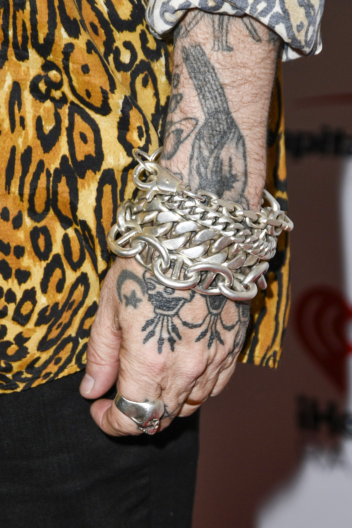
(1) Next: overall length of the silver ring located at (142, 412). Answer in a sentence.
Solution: End to end, the silver ring located at (142, 412) spans about 2.9 cm.
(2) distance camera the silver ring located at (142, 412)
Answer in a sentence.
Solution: The silver ring located at (142, 412) sits 39.1 cm from the camera.
